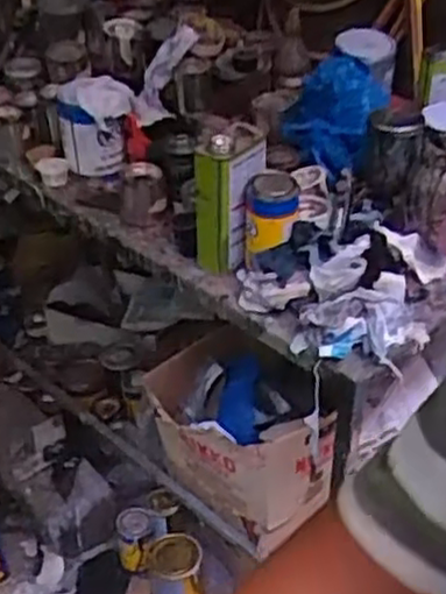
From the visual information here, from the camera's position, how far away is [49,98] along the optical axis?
1.473m

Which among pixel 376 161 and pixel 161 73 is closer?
pixel 376 161

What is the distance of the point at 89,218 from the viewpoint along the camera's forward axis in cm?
133.3

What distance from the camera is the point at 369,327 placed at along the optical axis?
1035 mm

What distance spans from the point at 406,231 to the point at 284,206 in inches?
7.23

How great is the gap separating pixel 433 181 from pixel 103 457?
2.996ft

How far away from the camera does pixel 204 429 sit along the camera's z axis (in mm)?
1324

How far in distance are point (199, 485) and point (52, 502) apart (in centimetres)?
35.1

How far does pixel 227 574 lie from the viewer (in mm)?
1560

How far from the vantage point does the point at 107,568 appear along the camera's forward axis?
1.597 m

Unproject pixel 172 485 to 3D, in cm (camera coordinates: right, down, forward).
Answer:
(-9.9, 36.8, 156.4)

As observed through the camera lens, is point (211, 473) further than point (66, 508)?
No

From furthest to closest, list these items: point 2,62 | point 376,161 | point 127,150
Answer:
1. point 2,62
2. point 127,150
3. point 376,161

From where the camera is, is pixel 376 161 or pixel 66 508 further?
pixel 66 508

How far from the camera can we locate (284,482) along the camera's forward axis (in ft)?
4.345

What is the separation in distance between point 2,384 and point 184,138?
79.0 centimetres

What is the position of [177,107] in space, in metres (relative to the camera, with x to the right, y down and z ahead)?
(-0.075, -0.310, 1.447)

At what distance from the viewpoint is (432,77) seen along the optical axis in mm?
1392

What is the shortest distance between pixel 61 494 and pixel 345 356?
84.2 cm

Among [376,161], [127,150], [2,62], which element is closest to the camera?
[376,161]

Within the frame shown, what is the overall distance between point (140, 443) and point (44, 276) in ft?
2.281

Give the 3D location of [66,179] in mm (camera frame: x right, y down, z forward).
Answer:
(-252, -183, 1384)

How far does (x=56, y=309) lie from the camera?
2.084 metres
